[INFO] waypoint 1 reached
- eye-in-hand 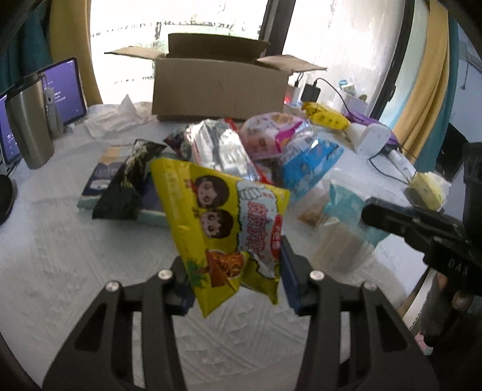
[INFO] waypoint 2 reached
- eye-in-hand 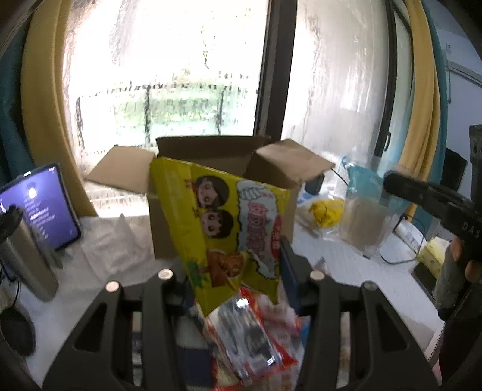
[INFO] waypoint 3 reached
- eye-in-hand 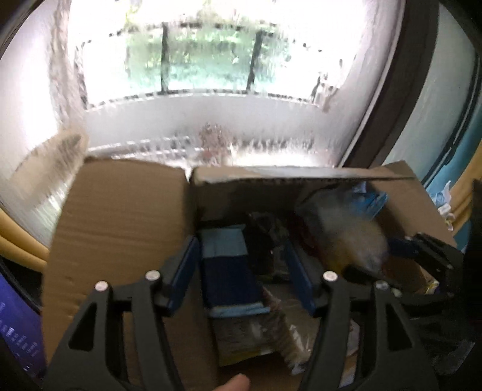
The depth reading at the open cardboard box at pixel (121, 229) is 11.5 centimeters.
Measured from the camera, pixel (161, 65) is 13.8 centimeters away.
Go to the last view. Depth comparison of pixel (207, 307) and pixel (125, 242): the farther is pixel (207, 307).
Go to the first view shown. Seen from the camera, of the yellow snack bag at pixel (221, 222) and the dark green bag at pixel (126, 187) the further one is the dark green bag.
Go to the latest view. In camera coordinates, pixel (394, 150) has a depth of 28.0 centimeters.
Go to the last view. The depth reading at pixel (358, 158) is 29.6 centimeters.
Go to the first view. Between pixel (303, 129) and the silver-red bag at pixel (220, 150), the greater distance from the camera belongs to pixel (303, 129).
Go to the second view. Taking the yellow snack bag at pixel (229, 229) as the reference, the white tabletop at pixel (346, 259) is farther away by 24.3 centimeters.
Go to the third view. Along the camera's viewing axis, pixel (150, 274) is 7.4 centimeters out.
